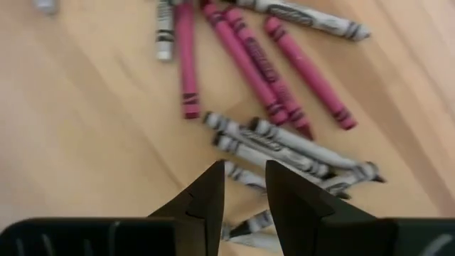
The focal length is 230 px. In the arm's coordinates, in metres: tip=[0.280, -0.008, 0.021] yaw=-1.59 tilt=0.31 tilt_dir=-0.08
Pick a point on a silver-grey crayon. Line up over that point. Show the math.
Silver-grey crayon: at (217, 121)
Where the gripper would land: (243, 159)
Offset right in the image ≈ -0.015 m
Offset up in the image ≈ 0.021 m
Image right, in the arm's axes = (cos(yaw), sin(yaw)) = (cos(-1.59), sin(-1.59)) = (-0.019, -1.000)
Image up, in the arm's axes = (-sin(yaw), cos(yaw)) = (1.000, -0.019)
Move = offset right * image right + offset up * image up = -0.015 * (-0.019, -1.000) + 0.021 * (1.000, -0.019) = (0.021, 0.015) m
Goal = tip + move = (0.280, -0.008) + (0.021, 0.015) = (0.301, 0.007) m
Distance to move = sqrt(0.021^2 + 0.015^2) = 0.026 m
Already lined up (within 0.02 m)? 0.026 >= 0.02, so no
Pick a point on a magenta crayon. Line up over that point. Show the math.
Magenta crayon: at (310, 74)
Where the gripper would land: (243, 159)
Offset right in the image ≈ 0.039 m
Offset up in the image ≈ 0.050 m
Image right, in the arm's axes = (cos(yaw), sin(yaw)) = (cos(-1.59), sin(-1.59)) = (-0.019, -1.000)
Image up, in the arm's axes = (-sin(yaw), cos(yaw)) = (1.000, -0.019)
Move = offset right * image right + offset up * image up = 0.039 * (-0.019, -1.000) + 0.050 * (1.000, -0.019) = (0.049, -0.040) m
Goal = tip + move = (0.280, -0.008) + (0.049, -0.040) = (0.329, -0.048) m
Distance to move = sqrt(0.049^2 + (-0.040)^2) = 0.063 m
Already lined up (within 0.02 m)? 0.063 >= 0.02, so no
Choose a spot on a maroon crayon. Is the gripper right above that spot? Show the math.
Maroon crayon: at (232, 14)
Where the gripper would land: (243, 159)
Offset right in the image ≈ -0.008 m
Offset up in the image ≈ 0.081 m
Image right, in the arm's axes = (cos(yaw), sin(yaw)) = (cos(-1.59), sin(-1.59)) = (-0.019, -1.000)
Image up, in the arm's axes = (-sin(yaw), cos(yaw)) = (1.000, -0.019)
Move = offset right * image right + offset up * image up = -0.008 * (-0.019, -1.000) + 0.081 * (1.000, -0.019) = (0.081, 0.006) m
Goal = tip + move = (0.280, -0.008) + (0.081, 0.006) = (0.361, -0.002) m
Distance to move = sqrt(0.081^2 + 0.006^2) = 0.081 m
Lined up (within 0.02 m)? 0.081 >= 0.02, so no
